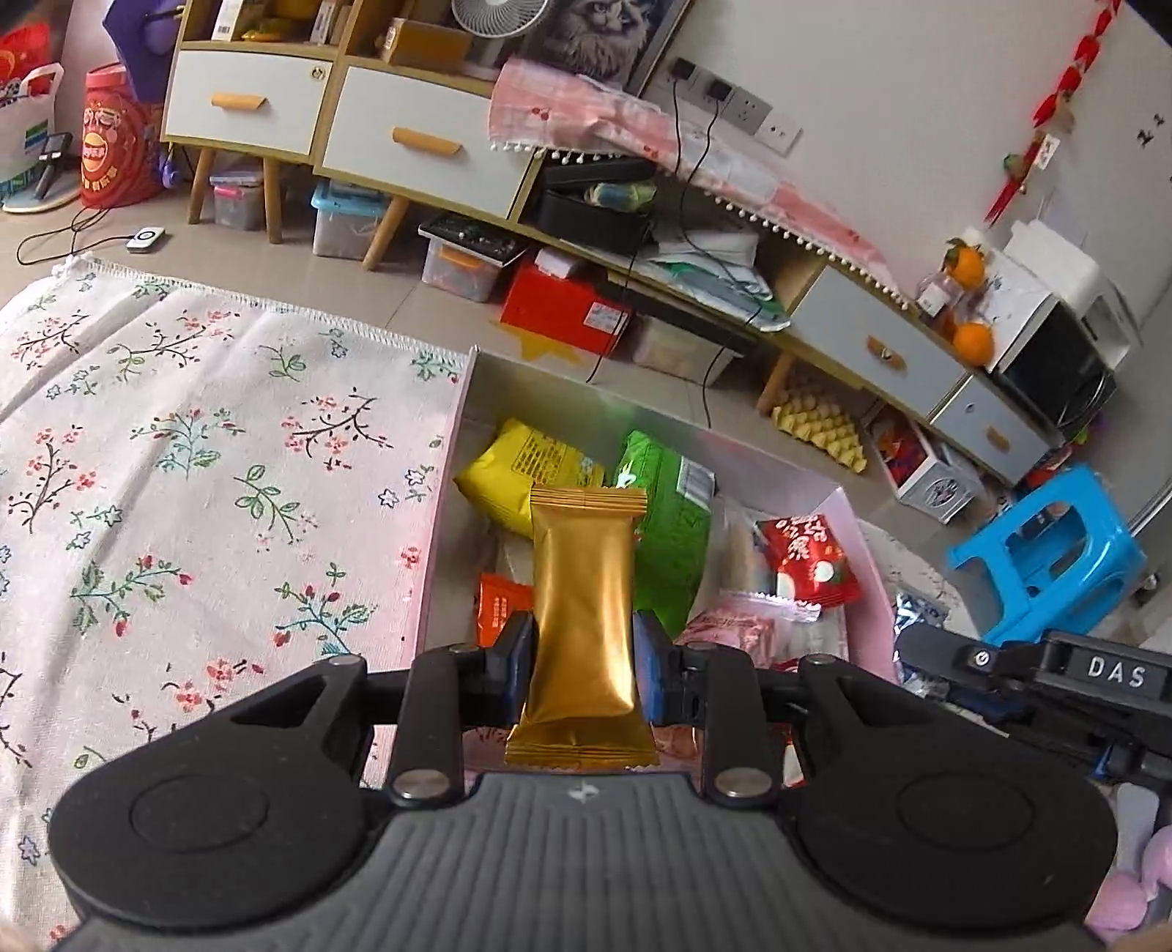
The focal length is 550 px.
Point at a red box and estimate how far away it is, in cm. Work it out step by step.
Pixel: (568, 312)
Edge pixels: (509, 291), (623, 331)
Size in the image = √((623 − 509)² + (331 − 291)²) = 121 px
Actual size ≈ 22.9 cm
Depth = focal length × actual size / size in the image = 550 × 22.9 / 121 = 104.1 cm
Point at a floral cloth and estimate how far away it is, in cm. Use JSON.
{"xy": [184, 477], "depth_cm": 19.2}
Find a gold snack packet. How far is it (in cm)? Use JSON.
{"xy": [584, 616], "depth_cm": 14.6}
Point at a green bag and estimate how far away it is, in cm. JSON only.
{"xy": [671, 528], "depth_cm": 23.2}
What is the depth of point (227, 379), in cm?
23.3
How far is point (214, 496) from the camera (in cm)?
19.5
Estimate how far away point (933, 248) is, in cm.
104.8
